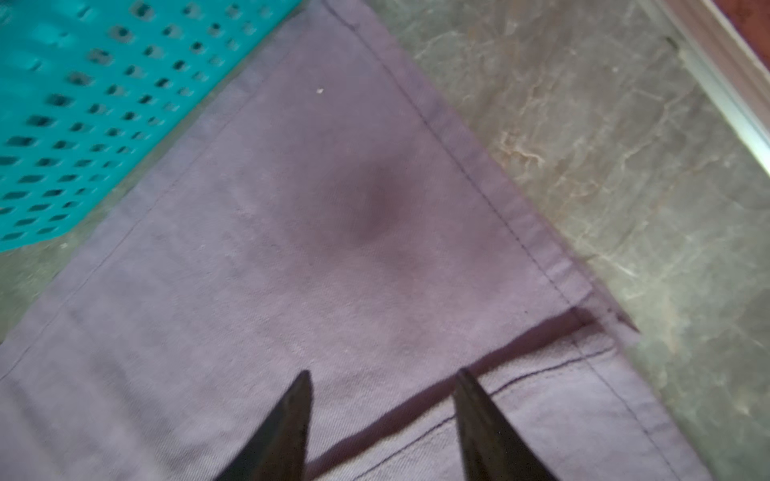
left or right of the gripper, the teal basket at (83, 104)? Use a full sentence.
The teal basket at (83, 104) lies to the gripper's left.
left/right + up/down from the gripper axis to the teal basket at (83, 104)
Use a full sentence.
To line the gripper up with the teal basket at (83, 104) in its own frame, it should move 11.2 centimeters left and 8.4 centimeters up.
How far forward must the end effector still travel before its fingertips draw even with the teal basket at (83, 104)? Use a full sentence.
The axial distance from the jaws to the teal basket at (83, 104) is 4.7 centimeters.
